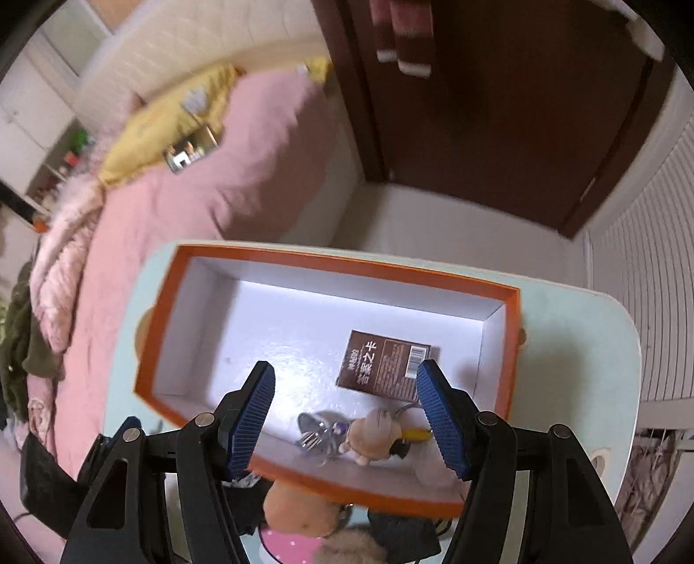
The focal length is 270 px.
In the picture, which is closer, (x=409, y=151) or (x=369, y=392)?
(x=369, y=392)

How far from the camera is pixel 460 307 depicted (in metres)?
0.165

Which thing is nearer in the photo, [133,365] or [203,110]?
[133,365]

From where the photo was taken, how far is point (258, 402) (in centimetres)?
8.5

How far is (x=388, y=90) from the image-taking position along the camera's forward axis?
566 millimetres

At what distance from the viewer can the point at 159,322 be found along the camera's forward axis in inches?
6.77

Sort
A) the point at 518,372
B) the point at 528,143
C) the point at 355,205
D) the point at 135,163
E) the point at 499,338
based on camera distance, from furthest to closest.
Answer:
the point at 355,205 > the point at 135,163 > the point at 528,143 > the point at 518,372 > the point at 499,338

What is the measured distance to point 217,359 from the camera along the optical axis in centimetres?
21.4

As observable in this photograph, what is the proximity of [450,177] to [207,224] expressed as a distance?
0.728 meters

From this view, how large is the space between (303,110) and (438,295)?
560 mm

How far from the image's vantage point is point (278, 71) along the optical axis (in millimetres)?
524

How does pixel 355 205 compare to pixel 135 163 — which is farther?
pixel 355 205

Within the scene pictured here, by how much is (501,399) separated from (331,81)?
2.447 ft

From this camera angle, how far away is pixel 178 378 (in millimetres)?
185

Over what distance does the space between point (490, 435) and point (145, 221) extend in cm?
70.1

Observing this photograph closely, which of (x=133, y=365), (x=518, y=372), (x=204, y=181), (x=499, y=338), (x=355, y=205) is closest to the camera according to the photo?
(x=499, y=338)

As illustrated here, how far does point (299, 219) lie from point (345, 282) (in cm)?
52.1

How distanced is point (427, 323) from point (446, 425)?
12.0 cm

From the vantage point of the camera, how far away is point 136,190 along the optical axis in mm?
583

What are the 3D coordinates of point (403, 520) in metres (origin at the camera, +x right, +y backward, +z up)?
(0.036, -0.118, -0.149)

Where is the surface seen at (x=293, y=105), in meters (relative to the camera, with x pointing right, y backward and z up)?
(-0.119, -0.507, 0.398)

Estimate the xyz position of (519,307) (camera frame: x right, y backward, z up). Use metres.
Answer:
(0.093, -0.124, -0.013)

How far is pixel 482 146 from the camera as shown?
0.610 metres
